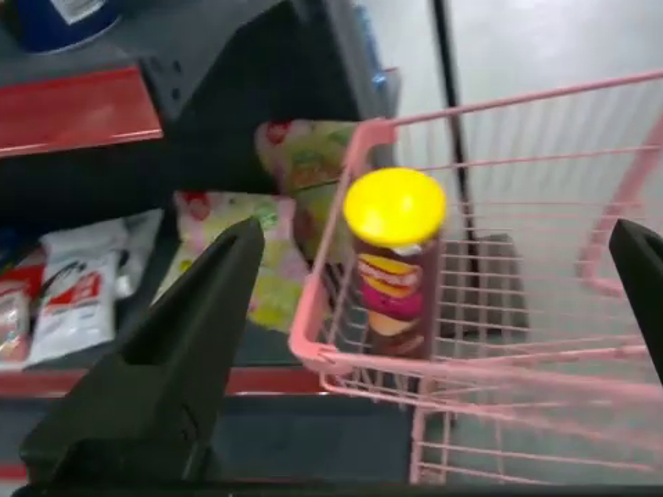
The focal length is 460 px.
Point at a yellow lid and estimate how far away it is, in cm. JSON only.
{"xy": [394, 202], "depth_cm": 29.3}
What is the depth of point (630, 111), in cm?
152.5
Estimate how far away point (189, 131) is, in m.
0.663
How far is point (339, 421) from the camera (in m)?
0.926
